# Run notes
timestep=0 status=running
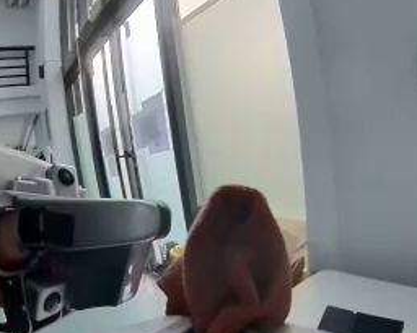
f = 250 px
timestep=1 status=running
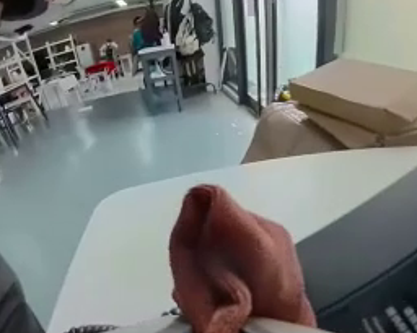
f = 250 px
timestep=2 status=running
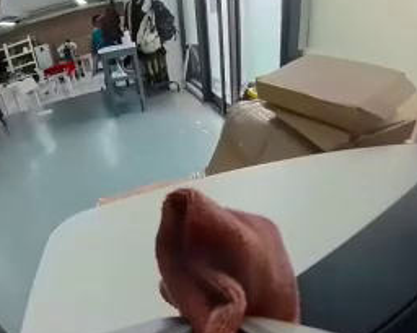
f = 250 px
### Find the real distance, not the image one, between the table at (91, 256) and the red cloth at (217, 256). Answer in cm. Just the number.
14.8

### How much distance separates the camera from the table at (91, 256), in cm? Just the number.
19.1

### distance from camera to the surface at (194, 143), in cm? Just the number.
204.8

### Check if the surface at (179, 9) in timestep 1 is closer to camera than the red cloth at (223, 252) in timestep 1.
no

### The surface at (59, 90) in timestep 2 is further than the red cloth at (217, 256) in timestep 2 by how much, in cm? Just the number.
403.5

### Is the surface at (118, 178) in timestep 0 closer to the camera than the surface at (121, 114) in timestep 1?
yes

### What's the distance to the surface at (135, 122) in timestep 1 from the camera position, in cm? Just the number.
284.6

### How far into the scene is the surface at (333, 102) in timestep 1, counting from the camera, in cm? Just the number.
44.1

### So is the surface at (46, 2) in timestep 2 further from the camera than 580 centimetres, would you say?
no

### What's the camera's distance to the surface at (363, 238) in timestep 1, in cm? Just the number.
11.7

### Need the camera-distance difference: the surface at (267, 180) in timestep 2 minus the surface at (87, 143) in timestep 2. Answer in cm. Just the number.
-202.9

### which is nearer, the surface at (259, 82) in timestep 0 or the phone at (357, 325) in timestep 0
phone at (357, 325) in timestep 0

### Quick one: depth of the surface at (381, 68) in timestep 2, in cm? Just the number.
41.2

